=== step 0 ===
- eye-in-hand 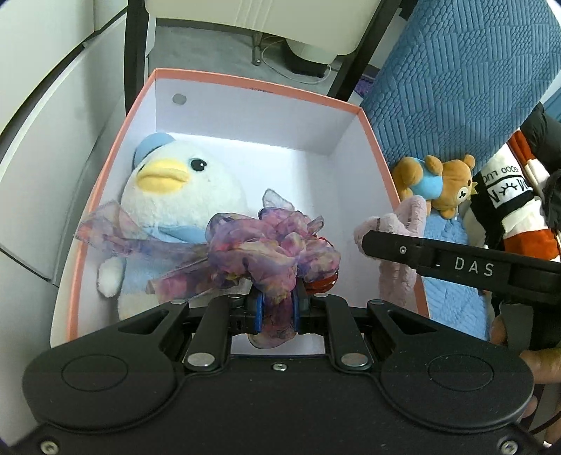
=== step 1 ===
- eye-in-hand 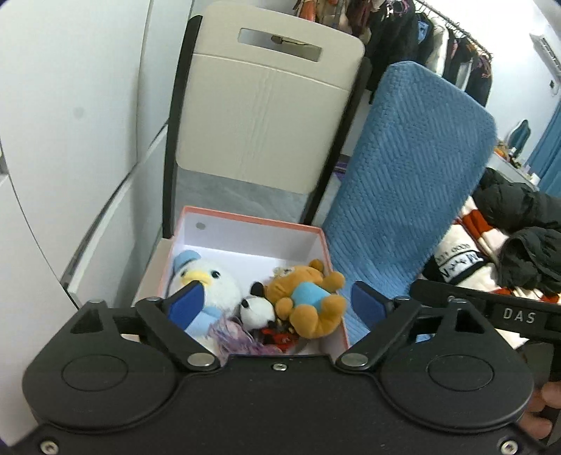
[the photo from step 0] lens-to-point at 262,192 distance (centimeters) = 38
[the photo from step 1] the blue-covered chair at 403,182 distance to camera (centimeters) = 53
